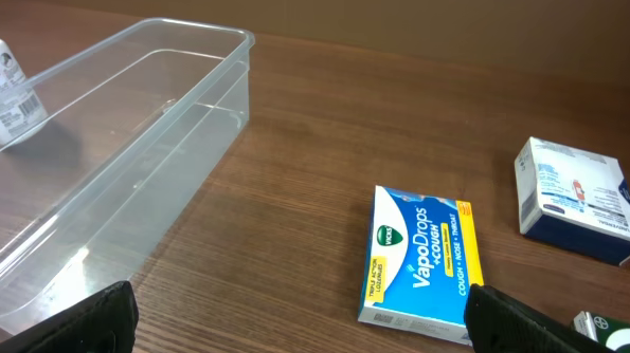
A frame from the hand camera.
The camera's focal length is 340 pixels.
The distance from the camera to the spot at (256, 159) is 36.1 centimeters.
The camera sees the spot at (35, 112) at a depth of 26.4 centimeters.
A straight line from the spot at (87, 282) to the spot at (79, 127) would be 18.0 centimeters long.
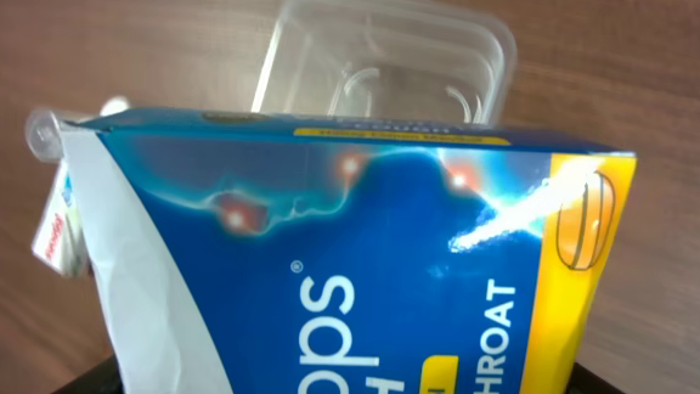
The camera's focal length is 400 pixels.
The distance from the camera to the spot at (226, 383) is 6.1 centimeters.
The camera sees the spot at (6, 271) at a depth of 44.1 centimeters.
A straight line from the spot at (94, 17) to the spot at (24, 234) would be 24.7 centimeters long.
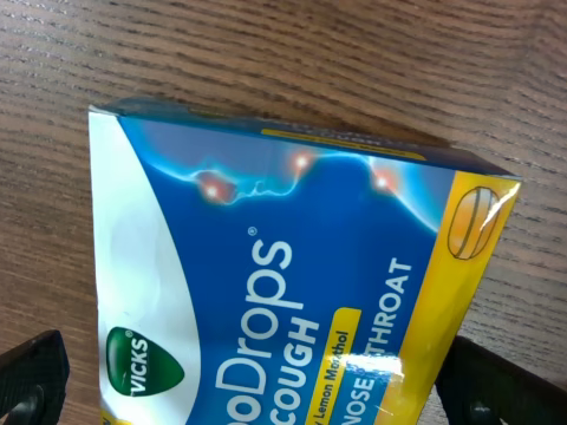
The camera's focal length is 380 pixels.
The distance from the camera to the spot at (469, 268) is 7.7 centimeters.
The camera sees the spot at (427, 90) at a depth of 9.4 centimeters.
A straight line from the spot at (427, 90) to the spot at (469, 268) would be 4.4 centimeters long.
